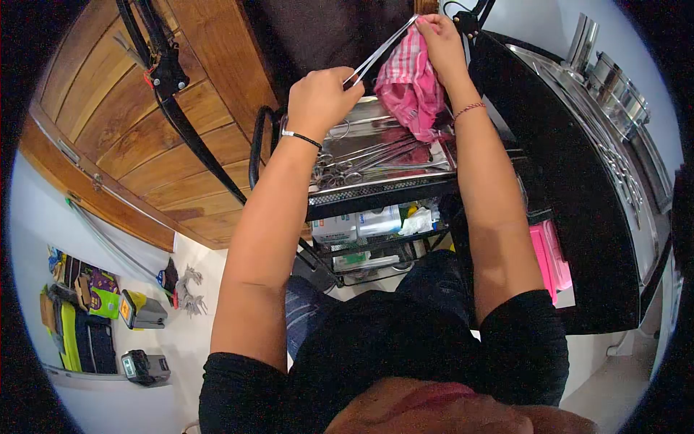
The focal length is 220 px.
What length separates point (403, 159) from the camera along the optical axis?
1.350 ft

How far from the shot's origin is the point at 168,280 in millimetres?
1083

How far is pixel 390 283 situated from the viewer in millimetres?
1027

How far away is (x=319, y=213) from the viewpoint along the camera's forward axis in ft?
1.056

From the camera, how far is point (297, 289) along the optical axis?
0.597 m

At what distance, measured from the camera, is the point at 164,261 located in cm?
117.4

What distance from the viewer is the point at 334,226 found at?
50.9cm
